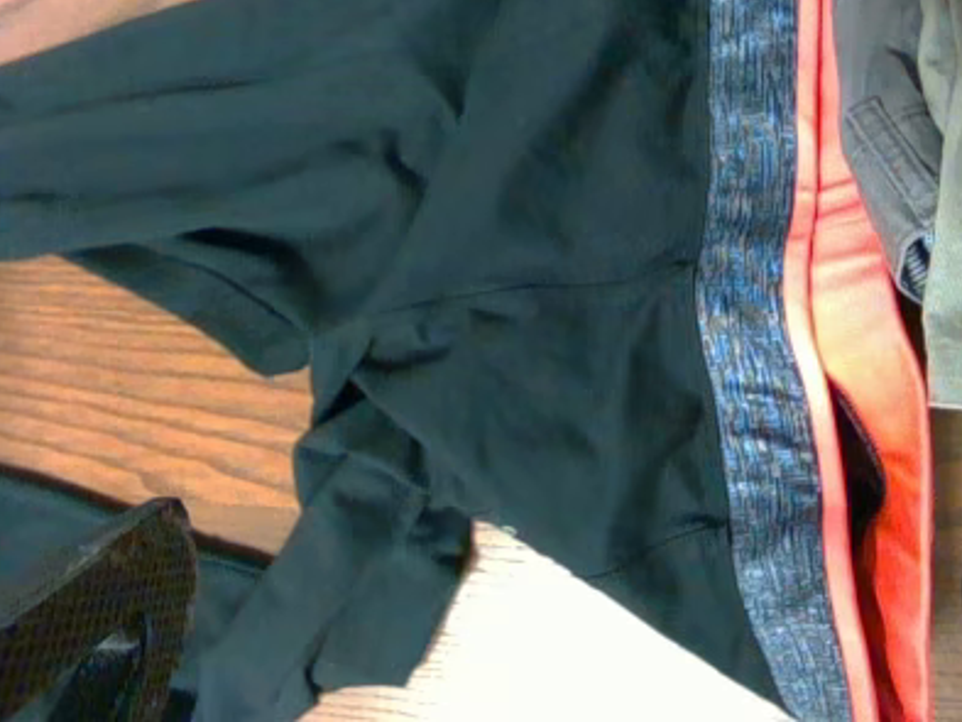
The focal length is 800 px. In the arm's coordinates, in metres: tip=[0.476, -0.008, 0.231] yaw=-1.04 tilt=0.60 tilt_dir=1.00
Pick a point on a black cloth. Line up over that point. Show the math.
Black cloth: pixel (368, 157)
Spot straight below the gripper: (748, 424)
Gap right in the image ≈ -0.182 m
Gap up in the image ≈ 0.119 m
Image right, in the arm's axes = (cos(yaw), sin(yaw)) = (cos(-1.04), sin(-1.04)) = (0.506, -0.862)
Image up, in the arm's axes = (-sin(yaw), cos(yaw)) = (0.862, 0.506)
Move = gap right × image right + gap up × image up = -0.182 × (0.506, -0.862) + 0.119 × (0.862, 0.506) = (0.010, 0.217) m
New position = tip + move = (0.476, -0.008) + (0.010, 0.217) = (0.486, 0.209) m
Length of the move = √(0.010² + 0.217²) = 0.217 m
Already lined up (within 0.02 m)? 0.217 ≥ 0.02, so no
